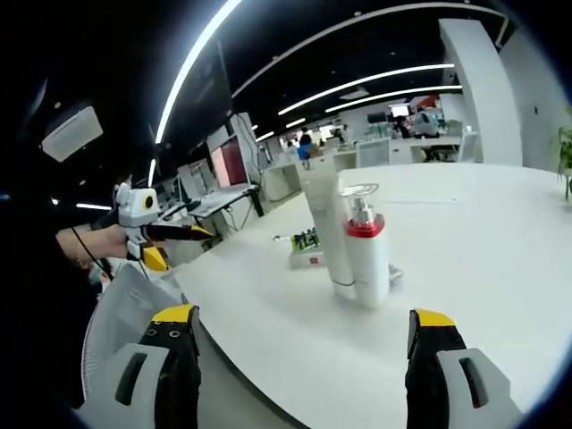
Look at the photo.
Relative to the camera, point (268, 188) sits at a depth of 4.09 metres.
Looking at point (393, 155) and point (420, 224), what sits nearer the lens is point (420, 224).
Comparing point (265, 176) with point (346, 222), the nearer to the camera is point (346, 222).
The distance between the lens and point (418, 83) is 3.58 metres.
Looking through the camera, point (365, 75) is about 3.56 metres away.
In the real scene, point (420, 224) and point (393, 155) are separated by 2.09 metres, point to point.
